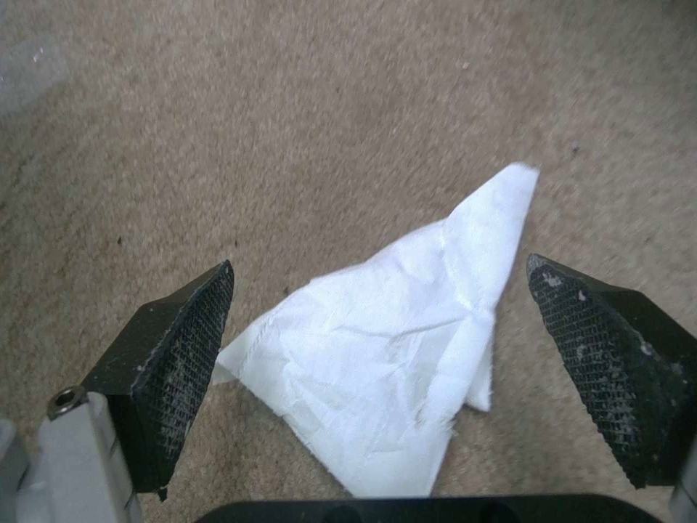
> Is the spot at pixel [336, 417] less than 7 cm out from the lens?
No.
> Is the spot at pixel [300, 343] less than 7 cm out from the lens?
No.
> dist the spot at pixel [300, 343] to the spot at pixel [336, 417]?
1.0 in.
